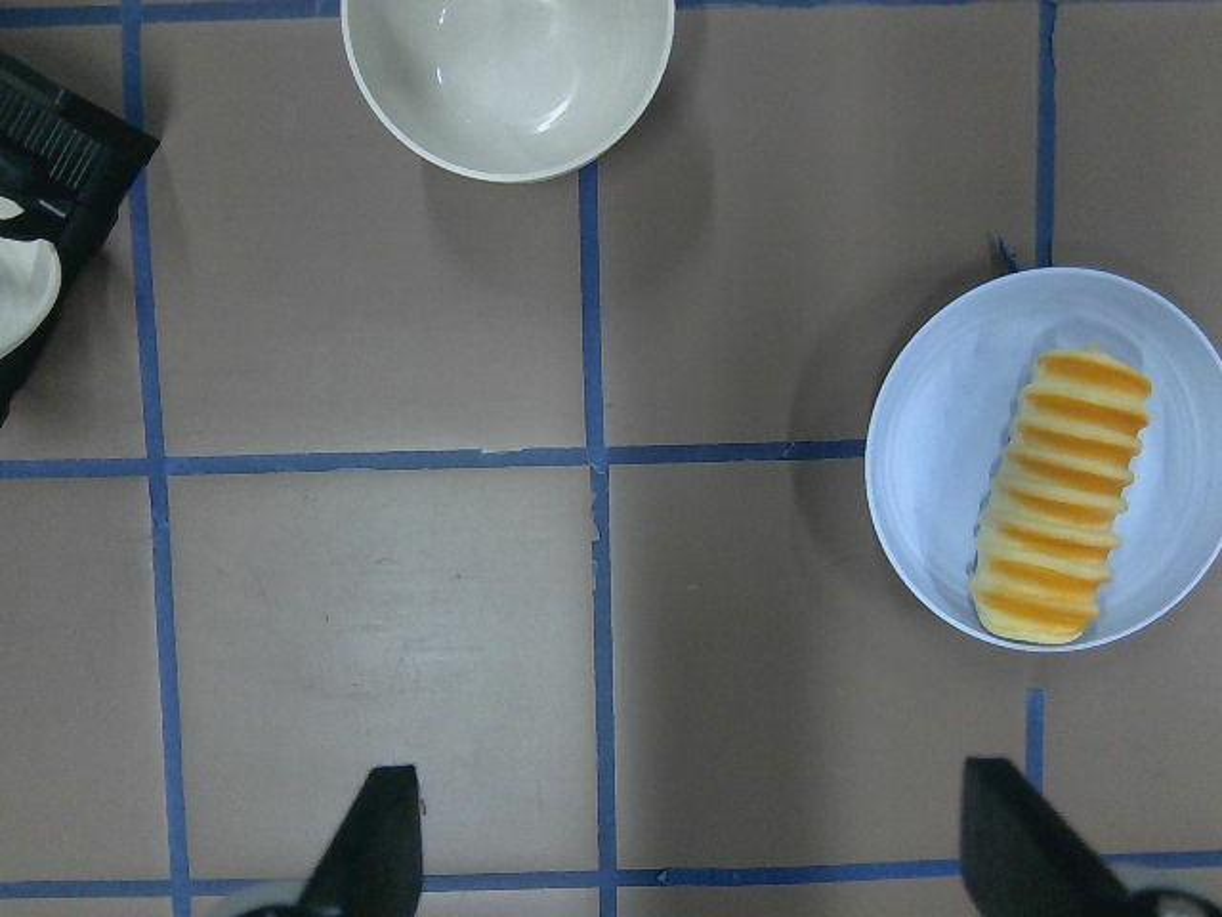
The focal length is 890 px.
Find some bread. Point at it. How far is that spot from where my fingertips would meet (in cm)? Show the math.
Where the fingertips would meet: pixel (684, 779), depth: about 16.0 cm
Bread: pixel (1060, 497), depth: about 44.1 cm
Ahead = object depth - fingertip depth = 44.1 - 16.0 = 28.1 cm
Right of the fingertips: about 20.9 cm
Down from the fingertips: about -4.0 cm
Total distance = sqrt(ahead^2 + right^2 + down^2) = sqrt(28.1^2 + 20.9^2 + (-4.0)^2) = 35.2 cm
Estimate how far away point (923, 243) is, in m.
0.48
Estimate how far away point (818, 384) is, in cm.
48.2
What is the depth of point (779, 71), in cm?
46.8
